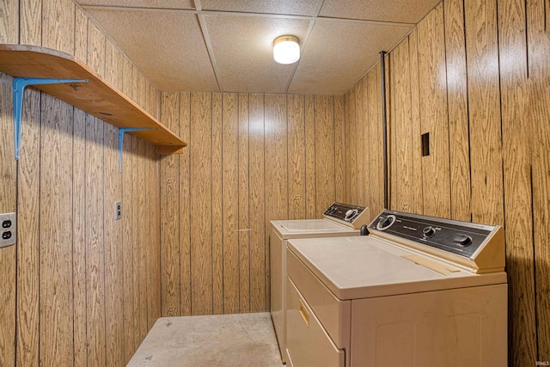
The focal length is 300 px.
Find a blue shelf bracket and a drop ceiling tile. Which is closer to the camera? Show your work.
Blue shelf bracket: pixel (20, 101), depth ≈ 103.5 cm
Drop ceiling tile: pixel (162, 46), depth ≈ 169.7 cm
Compare the depths: 103.5 < 169.7
Answer: blue shelf bracket
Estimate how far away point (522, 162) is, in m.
1.047
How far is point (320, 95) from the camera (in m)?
2.506
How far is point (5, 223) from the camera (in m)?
0.998
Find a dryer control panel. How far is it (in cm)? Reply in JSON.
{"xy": [444, 237], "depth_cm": 116.2}
